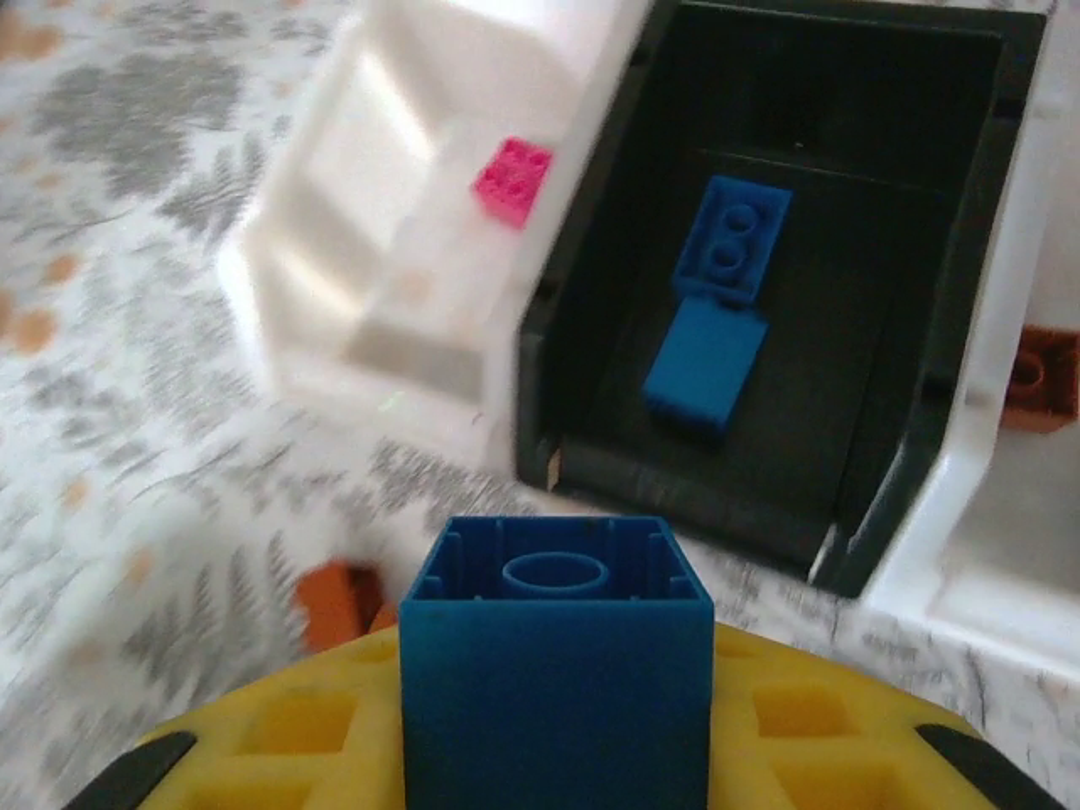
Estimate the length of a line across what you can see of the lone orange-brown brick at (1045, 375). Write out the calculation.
Real span ≈ 3.5 cm
Opposite edges: (1038, 432), (1051, 329)
Span in the image = √((1051 - 1038)² + (432 - 329)²) = 104 px
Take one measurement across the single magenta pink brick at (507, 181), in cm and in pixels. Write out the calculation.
Real span ≈ 3.5 cm
Opposite edges: (492, 216), (525, 142)
Span in the image = √((525 - 492)² + (216 - 142)²) = 81 px
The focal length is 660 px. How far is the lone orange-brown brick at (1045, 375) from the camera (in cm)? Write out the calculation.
Depth = focal length × real span / span in the image = 660 × 3.5 / 104 = 22.2 cm
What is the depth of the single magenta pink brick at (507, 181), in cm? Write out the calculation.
Depth = focal length × real span / span in the image = 660 × 3.5 / 81 = 28.5 cm
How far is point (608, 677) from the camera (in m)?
0.064
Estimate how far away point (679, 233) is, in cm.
28.0
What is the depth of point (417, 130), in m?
0.311
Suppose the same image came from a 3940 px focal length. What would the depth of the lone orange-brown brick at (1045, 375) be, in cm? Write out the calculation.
Depth = focal length × real span / span in the image = 3940 × 3.5 / 104 = 132.6 cm
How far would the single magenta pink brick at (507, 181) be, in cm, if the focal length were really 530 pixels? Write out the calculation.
Depth = focal length × real span / span in the image = 530 × 3.5 / 81 = 22.9 cm
